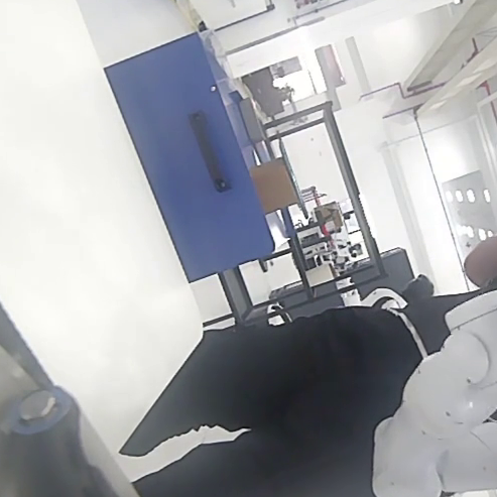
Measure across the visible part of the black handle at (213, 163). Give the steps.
Actual span ~ 14.2 cm
Edges: (195, 112), (223, 192)
Span in the image = sqrt((223 - 195)**2 + (192 - 112)**2) = 85 px
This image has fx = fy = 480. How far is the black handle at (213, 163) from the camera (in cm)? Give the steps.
Distance = focal length * actual span / span in the image = 480 * 14.2 / 85 = 80.2 cm
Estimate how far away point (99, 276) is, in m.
0.52
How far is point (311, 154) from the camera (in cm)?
610.9
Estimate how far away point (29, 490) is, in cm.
6.5
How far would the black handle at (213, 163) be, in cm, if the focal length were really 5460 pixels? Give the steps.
Distance = focal length * actual span / span in the image = 5460 * 14.2 / 85 = 912.1 cm
